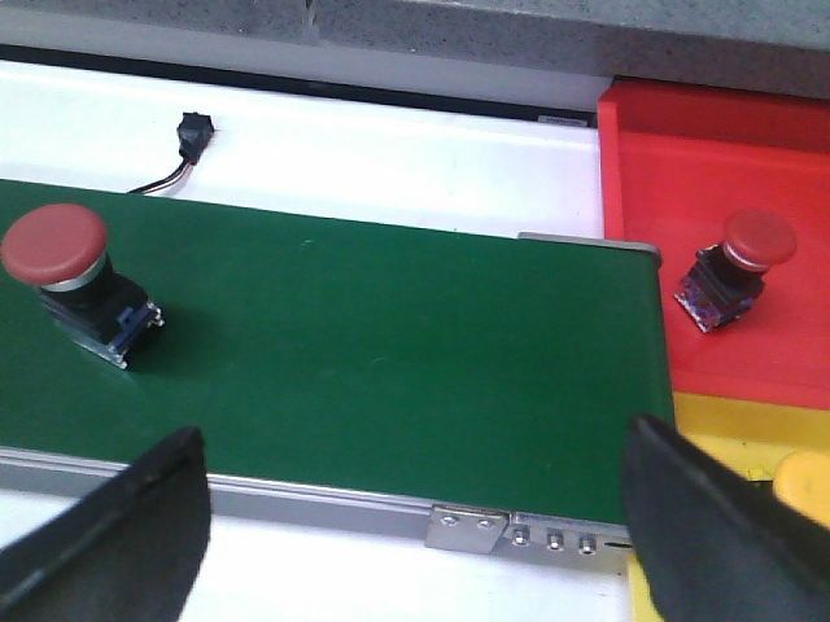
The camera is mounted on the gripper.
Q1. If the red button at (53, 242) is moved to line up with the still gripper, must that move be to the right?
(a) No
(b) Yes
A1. (b)

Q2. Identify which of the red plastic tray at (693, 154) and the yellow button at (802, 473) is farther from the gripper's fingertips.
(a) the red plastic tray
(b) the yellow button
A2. (a)

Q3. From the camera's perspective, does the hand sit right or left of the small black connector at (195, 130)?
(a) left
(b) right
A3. (b)

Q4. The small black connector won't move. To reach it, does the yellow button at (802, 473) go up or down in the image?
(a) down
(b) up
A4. (b)

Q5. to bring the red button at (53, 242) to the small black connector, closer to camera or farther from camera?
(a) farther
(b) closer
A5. (a)

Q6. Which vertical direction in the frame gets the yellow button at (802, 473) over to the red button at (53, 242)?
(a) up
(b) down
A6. (a)

